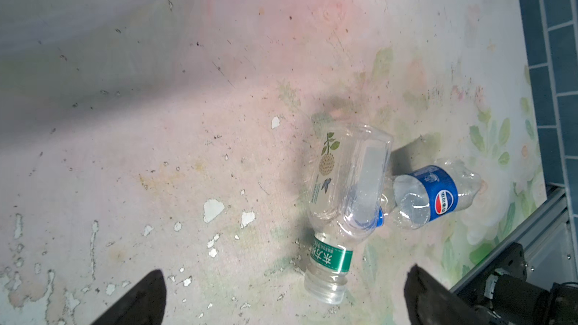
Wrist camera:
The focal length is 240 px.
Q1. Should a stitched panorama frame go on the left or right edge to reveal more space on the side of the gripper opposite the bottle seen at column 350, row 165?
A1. Left

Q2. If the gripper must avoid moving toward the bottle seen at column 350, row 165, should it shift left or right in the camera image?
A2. Left

